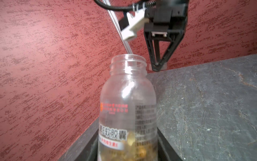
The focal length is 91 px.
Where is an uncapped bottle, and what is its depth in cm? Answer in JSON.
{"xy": [128, 104], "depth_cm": 6.2}
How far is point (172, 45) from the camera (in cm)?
15.8
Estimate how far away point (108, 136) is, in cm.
6.1
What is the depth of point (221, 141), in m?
0.205
